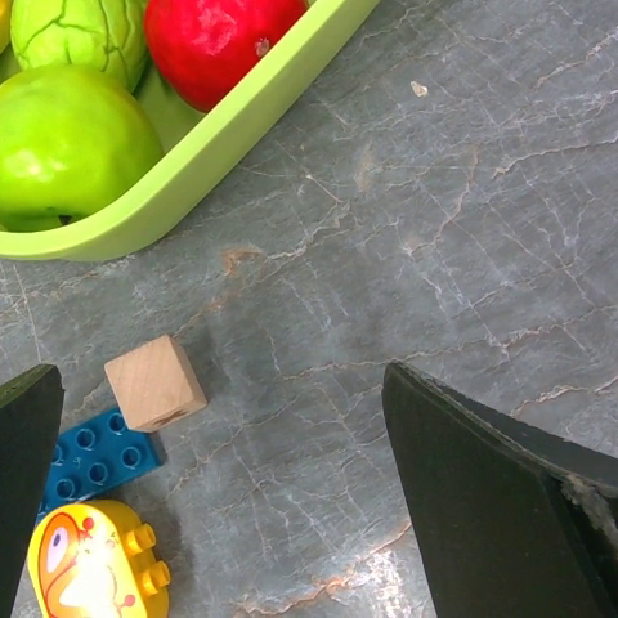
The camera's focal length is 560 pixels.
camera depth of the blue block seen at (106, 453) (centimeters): 24.3
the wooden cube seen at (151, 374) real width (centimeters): 3.3
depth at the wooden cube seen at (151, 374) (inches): 9.0
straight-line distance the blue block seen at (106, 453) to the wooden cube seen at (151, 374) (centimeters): 4.5
